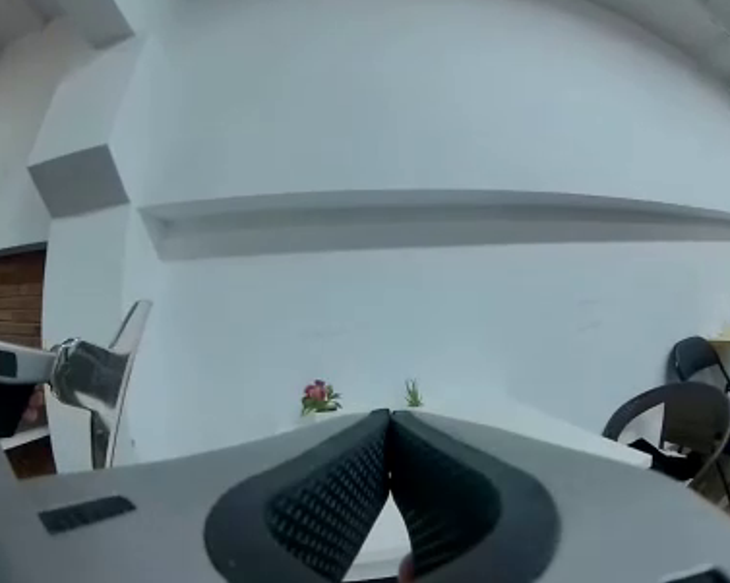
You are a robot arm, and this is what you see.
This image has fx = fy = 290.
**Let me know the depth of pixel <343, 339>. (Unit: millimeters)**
Maybe 997 mm.

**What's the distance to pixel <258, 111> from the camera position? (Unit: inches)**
Close to 35.2 in.

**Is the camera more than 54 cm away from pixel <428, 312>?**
yes

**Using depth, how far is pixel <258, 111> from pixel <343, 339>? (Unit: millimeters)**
Roughly 853 mm.

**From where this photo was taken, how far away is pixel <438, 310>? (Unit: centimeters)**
I'd estimate 102.9 cm.

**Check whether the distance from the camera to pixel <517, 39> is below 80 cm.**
no

